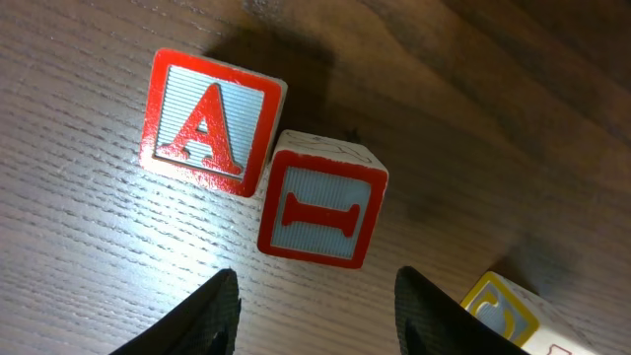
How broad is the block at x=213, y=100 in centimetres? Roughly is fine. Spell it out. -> Three centimetres.
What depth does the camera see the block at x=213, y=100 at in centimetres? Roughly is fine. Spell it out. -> Seven centimetres.
